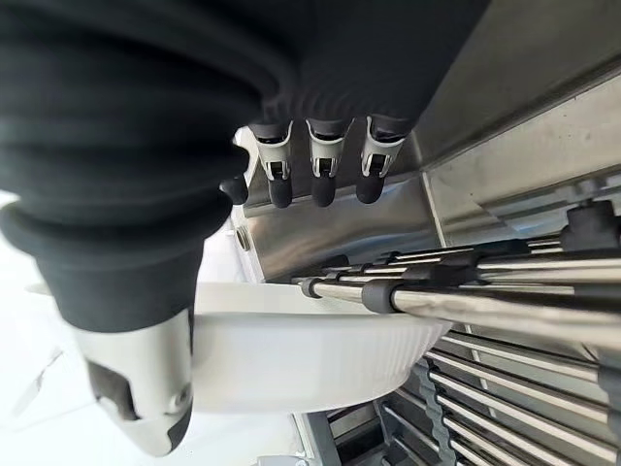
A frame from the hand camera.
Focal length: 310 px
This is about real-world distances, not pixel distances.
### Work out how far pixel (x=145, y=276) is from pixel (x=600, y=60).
Roughly 21.9 cm

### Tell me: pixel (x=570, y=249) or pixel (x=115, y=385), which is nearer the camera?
Pixel (x=115, y=385)

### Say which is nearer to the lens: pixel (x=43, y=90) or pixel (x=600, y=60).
Pixel (x=43, y=90)

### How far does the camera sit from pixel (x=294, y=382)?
Roughly 11.3 cm

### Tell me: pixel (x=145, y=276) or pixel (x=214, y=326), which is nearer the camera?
Pixel (x=145, y=276)

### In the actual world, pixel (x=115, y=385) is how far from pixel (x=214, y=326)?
Roughly 3.7 cm

